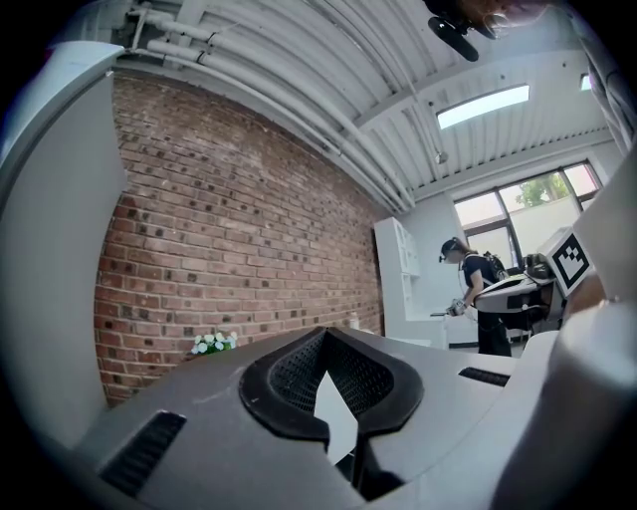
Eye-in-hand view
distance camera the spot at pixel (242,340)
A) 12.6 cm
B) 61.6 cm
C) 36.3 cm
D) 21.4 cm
B)
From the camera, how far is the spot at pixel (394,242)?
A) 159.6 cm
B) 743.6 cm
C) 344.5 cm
A)
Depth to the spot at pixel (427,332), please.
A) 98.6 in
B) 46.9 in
B)
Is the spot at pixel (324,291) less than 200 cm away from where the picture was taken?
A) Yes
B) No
A)
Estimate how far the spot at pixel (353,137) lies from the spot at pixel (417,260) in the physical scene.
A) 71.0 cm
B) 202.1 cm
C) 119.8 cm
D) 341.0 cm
B)
